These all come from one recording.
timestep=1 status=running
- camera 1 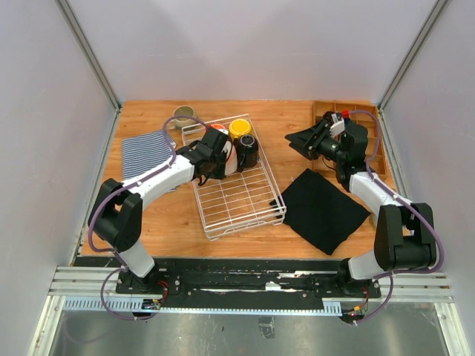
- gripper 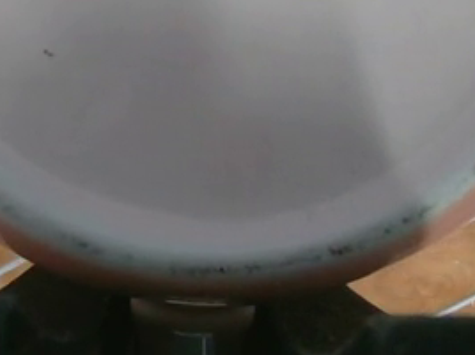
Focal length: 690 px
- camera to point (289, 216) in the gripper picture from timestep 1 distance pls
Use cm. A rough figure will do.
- 7cm
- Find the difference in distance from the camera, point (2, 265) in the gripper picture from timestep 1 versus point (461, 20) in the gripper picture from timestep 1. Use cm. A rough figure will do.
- 17cm
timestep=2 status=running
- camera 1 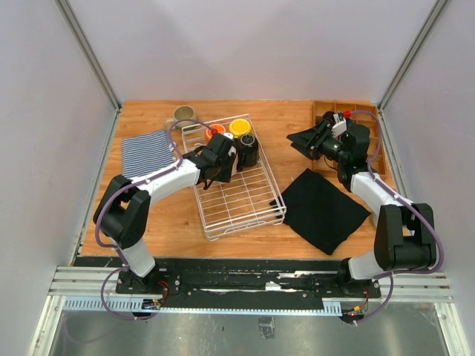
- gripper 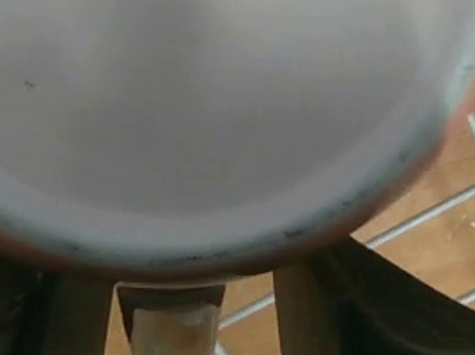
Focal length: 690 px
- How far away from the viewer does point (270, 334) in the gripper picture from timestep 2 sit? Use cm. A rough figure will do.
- 23cm
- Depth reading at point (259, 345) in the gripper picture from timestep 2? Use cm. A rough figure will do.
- 24cm
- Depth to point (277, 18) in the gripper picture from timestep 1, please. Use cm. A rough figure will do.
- 7cm
